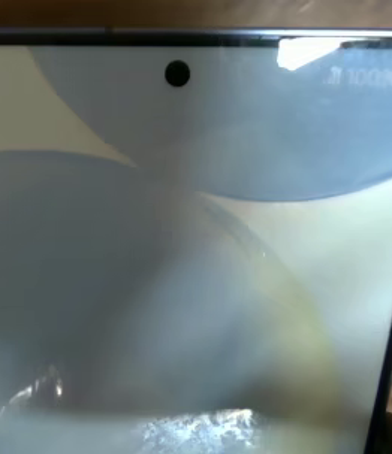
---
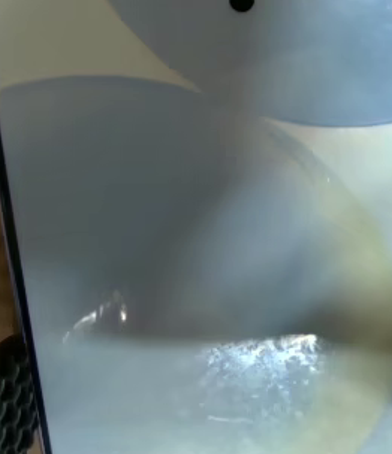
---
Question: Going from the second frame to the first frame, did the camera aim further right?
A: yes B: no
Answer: A

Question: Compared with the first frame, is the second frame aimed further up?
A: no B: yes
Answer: A

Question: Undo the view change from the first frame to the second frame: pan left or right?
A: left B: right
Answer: B

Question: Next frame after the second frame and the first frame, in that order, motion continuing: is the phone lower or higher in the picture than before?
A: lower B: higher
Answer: A

